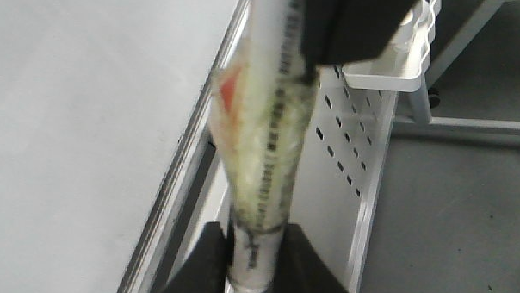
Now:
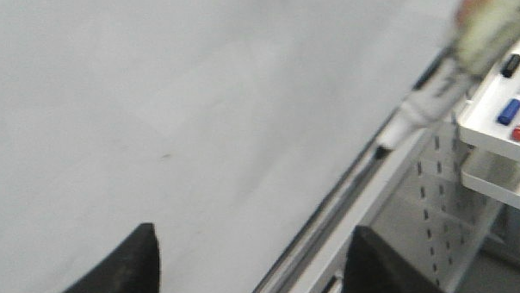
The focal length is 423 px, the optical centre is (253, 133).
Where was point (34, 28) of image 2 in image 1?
out of view
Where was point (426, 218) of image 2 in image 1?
[323, 137]
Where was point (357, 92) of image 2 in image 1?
[151, 25]
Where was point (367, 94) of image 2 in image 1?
[170, 24]
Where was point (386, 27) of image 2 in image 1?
out of view
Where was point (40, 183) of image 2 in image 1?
out of view
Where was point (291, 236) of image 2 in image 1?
[133, 245]
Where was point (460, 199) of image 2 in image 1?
[354, 102]
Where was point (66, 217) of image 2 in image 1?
out of view
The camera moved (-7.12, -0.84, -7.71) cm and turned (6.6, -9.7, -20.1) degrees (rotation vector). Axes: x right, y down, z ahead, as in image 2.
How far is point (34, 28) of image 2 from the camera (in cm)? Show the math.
In image 1: out of view, so can't triangulate
Depth by eye ≈ 14.6 cm
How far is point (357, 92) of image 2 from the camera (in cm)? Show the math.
In image 1: (151, 25)
Lens distortion: small
Corrected for the turn = (151, 25) rotated by (-6.6, 9.7, 20.1) degrees = (258, 61)
Parallax in x = 258 − 357 = -99 px
Pixels from centre = 258 − 253 = 5 px
Depth = (focal length × move right − pixels from centre × move ahead) ÷ parallax = (423 × (-7.12) − 5 × (-7.71)) ÷ (-99) = (-3011.76 − (-38.55)) ÷ (-99) = -2973.21 ÷ (-99) = 30.0 cm
